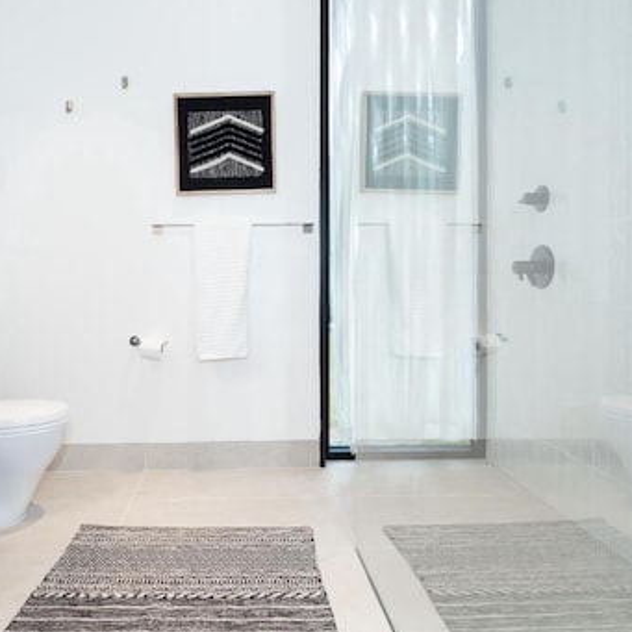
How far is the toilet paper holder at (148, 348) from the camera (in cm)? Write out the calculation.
Edge pixels: (128, 342), (167, 347)
Actual size ≈ 17.8 cm
Size in the image = √((167 − 128)² + (347 − 342)²) = 39 px
Focal length ≈ 650 px
Distance = focal length × actual size / size in the image = 650 × 17.8 / 39 = 296.7 cm
